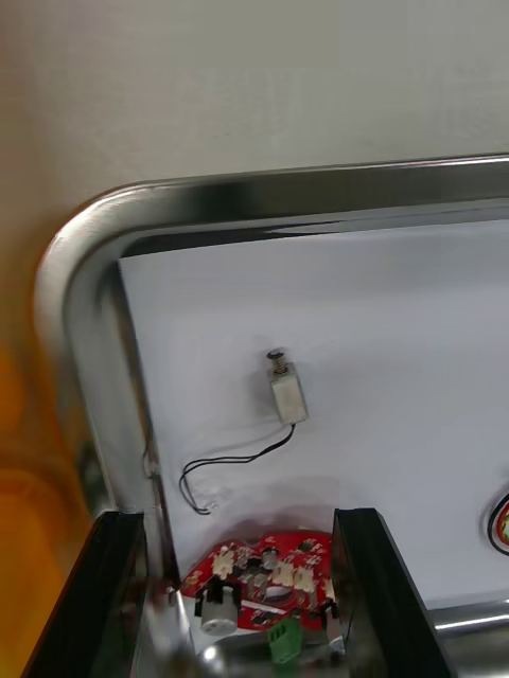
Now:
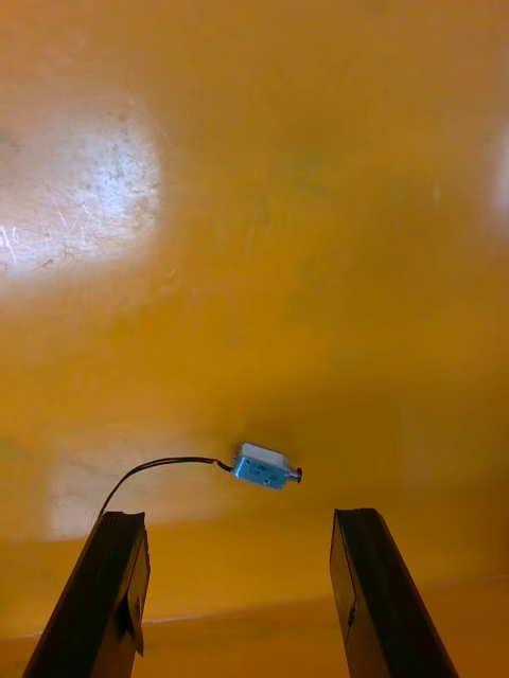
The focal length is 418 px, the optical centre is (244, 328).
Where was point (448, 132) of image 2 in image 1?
out of view
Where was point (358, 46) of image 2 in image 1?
out of view
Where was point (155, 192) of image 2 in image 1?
out of view
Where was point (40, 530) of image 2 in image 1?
out of view
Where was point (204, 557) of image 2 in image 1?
out of view
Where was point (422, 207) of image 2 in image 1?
out of view
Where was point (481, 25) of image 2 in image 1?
out of view
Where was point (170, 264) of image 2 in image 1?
out of view
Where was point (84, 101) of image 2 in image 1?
out of view
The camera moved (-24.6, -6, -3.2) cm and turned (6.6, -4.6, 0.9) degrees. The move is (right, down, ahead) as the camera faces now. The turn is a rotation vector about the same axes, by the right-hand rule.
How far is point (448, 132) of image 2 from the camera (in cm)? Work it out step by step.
Same point in image 1: out of view, so can't triangulate
Depth ≈ 14.0 cm
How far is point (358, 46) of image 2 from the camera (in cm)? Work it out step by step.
Same point in image 1: out of view, so can't triangulate
Depth ≈ 13.3 cm
